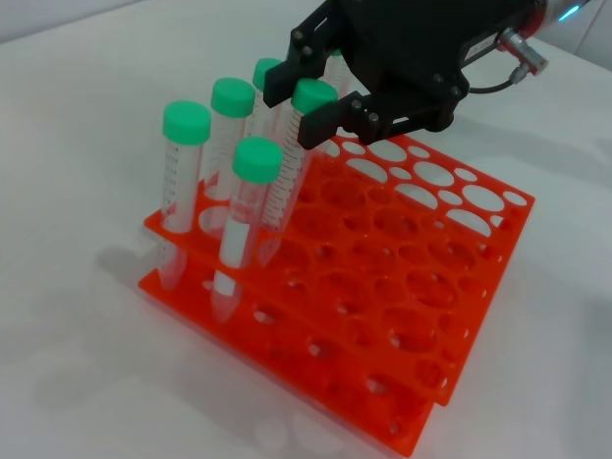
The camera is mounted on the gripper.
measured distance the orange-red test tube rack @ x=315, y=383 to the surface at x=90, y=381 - 11 cm
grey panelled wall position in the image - no grey panelled wall in this image
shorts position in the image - no shorts in view
